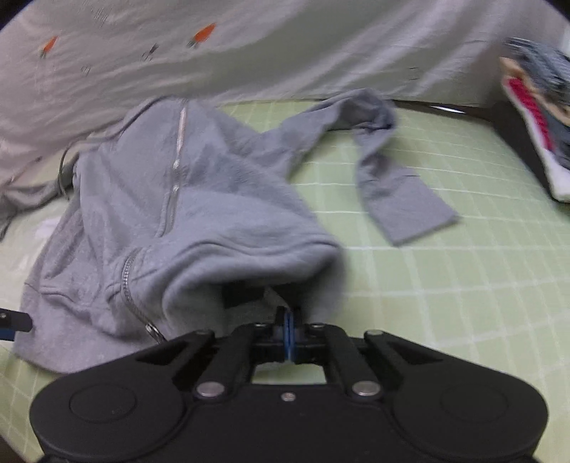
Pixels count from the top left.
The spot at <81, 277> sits 8.2 inches from the camera.
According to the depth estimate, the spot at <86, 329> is 7.0 inches from the camera.
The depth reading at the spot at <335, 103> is 13.3 inches.
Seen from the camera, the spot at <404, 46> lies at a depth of 14.4 inches.
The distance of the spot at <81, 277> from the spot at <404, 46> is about 24.2 inches.
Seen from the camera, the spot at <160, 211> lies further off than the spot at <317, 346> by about 6.2 inches.
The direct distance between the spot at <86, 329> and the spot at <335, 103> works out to 15.8 inches.
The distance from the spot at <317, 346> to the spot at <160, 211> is 8.8 inches.
